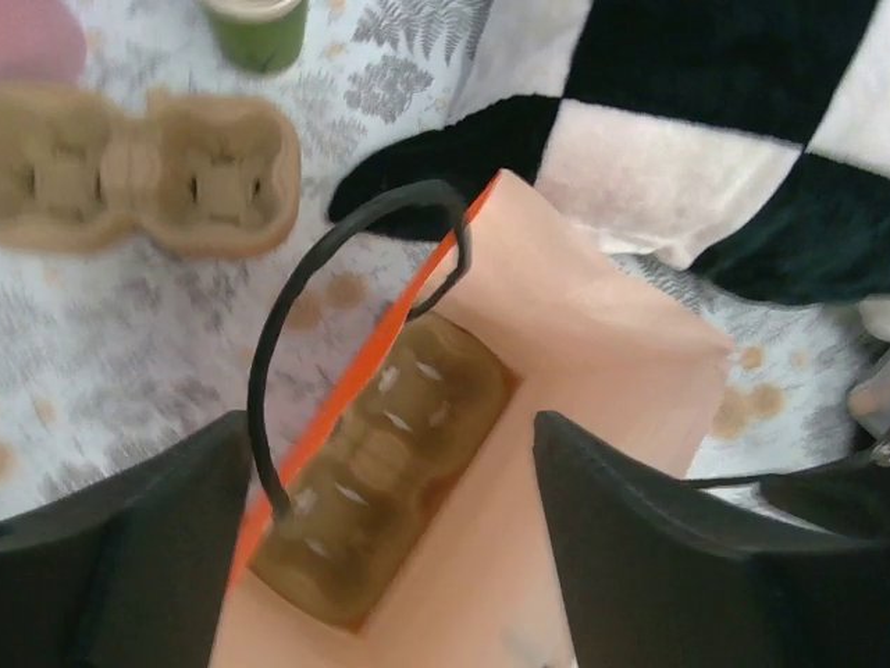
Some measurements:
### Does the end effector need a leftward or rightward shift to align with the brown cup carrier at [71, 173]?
left

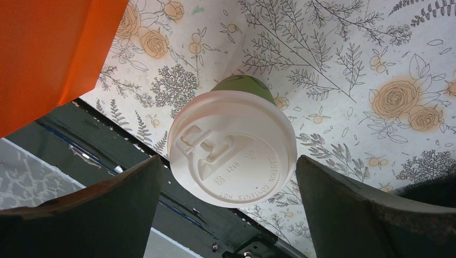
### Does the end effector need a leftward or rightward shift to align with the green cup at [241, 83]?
right

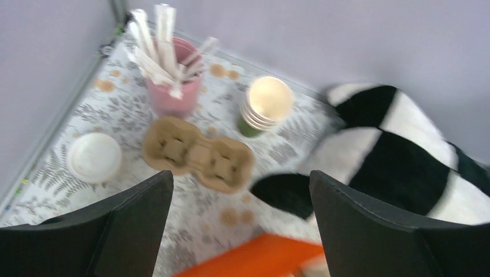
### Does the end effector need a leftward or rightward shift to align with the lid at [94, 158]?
left

